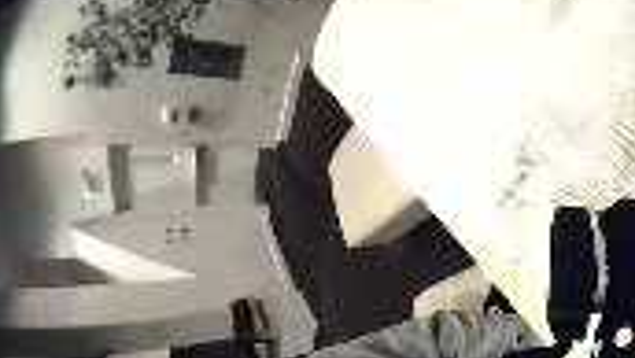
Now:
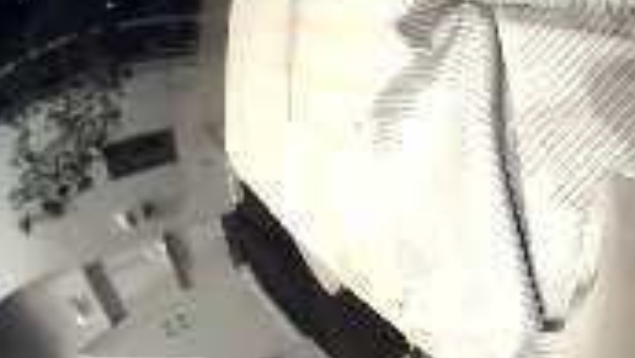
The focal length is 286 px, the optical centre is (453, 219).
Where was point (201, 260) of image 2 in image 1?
[225, 182]
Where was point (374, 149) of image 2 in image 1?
[536, 24]
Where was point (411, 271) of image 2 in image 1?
[538, 149]
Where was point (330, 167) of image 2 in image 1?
[455, 54]
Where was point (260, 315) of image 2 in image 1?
[261, 255]
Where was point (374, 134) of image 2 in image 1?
[544, 9]
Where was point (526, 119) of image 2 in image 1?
out of view
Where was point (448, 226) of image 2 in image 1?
[615, 92]
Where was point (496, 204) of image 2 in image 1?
out of view
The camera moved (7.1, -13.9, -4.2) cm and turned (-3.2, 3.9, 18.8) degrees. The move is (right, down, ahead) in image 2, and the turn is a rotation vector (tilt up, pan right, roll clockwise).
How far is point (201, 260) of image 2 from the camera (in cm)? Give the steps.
Same point in image 1: (225, 182)
Lens distortion: too large to triangulate
Estimated depth: about 274.2 cm
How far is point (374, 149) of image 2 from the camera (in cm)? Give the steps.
Same point in image 1: (536, 24)
Lens distortion: too large to triangulate
Estimated depth: about 25.7 cm
